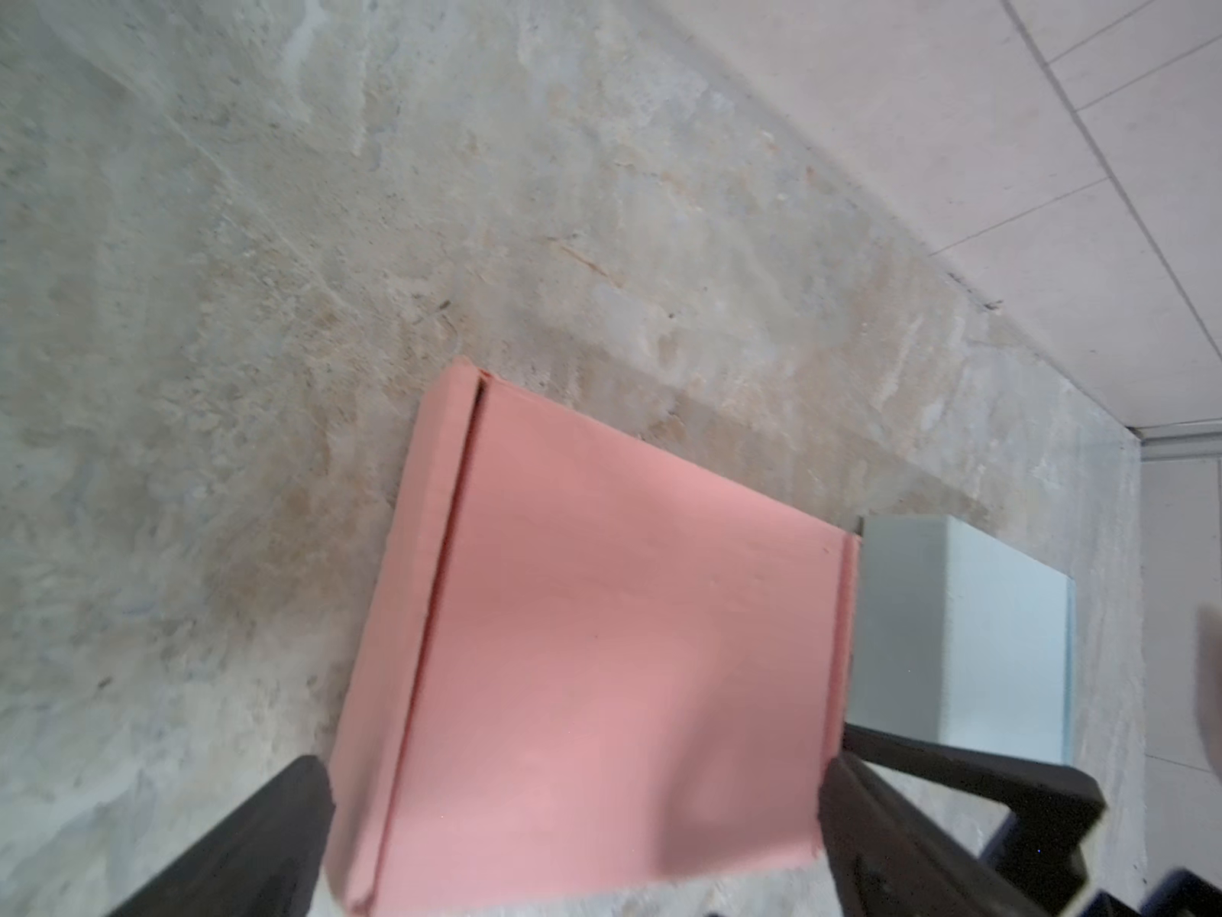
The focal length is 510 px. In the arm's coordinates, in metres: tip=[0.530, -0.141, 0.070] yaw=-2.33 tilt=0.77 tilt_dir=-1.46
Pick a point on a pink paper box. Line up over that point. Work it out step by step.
Pink paper box: at (591, 720)
Going straight down, the gripper lands at: (512, 743)
Error right in the image ≈ 0.021 m
Error up in the image ≈ 0.001 m
Image right, in the arm's axes = (cos(yaw), sin(yaw)) = (cos(-2.33), sin(-2.33)) = (-0.688, -0.725)
Image up, in the arm's axes = (-sin(yaw), cos(yaw)) = (0.725, -0.688)
Move = error right × image right + error up × image up = 0.021 × (-0.688, -0.725) + 0.001 × (0.725, -0.688) = (-0.014, -0.016) m
Target = tip + move = (0.530, -0.141) + (-0.014, -0.016) = (0.516, -0.157) m
Length of the move = √((-0.014)² + (-0.016)²) = 0.021 m
Lined up already (within 0.02 m)? 0.021 ≥ 0.02, so no
